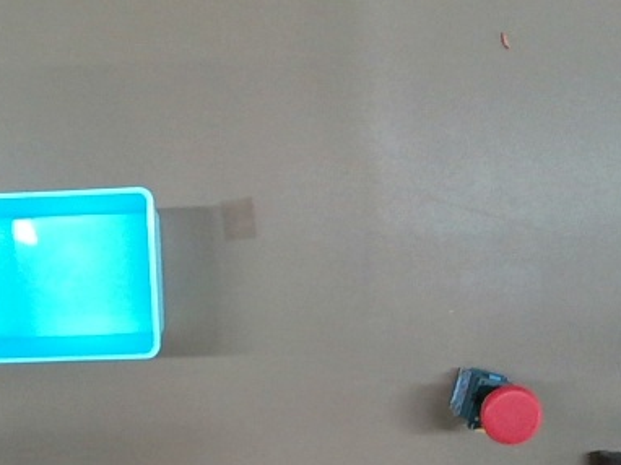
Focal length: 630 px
Q: The red button width? Use centimetres.
A: The red button: about 3.8 centimetres.
